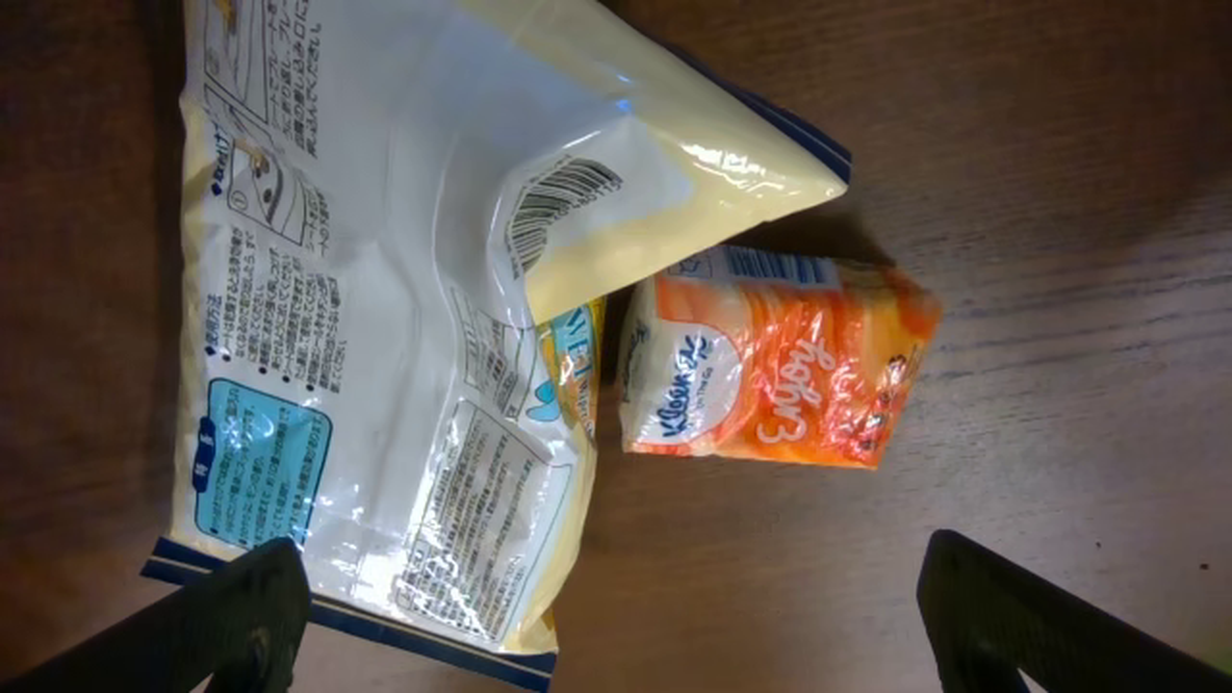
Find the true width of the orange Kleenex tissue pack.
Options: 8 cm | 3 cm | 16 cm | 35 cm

8 cm

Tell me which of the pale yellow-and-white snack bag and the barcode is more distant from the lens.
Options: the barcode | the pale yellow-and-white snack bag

the pale yellow-and-white snack bag

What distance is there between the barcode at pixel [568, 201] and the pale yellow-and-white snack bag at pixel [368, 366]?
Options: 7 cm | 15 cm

7 cm

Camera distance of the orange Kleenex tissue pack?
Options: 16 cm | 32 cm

16 cm

